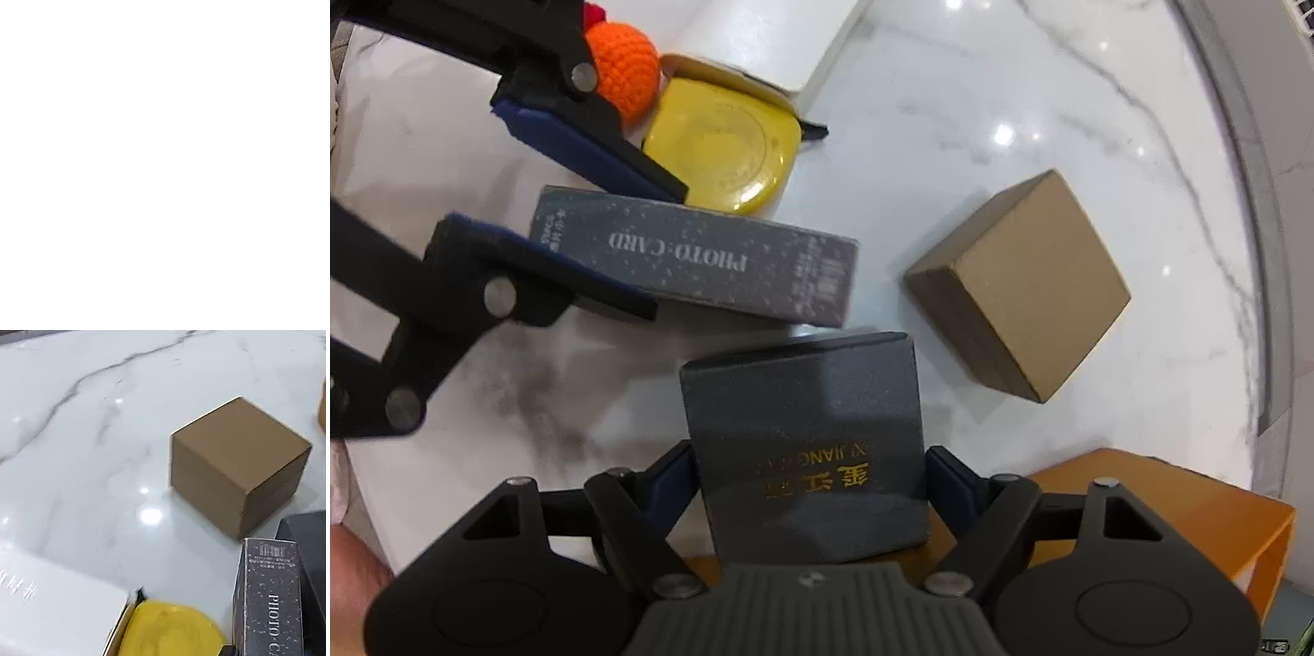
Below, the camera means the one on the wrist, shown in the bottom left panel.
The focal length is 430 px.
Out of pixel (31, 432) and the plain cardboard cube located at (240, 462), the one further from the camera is pixel (31, 432).
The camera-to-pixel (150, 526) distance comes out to 10 inches.
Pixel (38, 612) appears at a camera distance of 7 inches.
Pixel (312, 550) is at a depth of 8 inches.
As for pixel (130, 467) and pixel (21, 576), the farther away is pixel (130, 467).
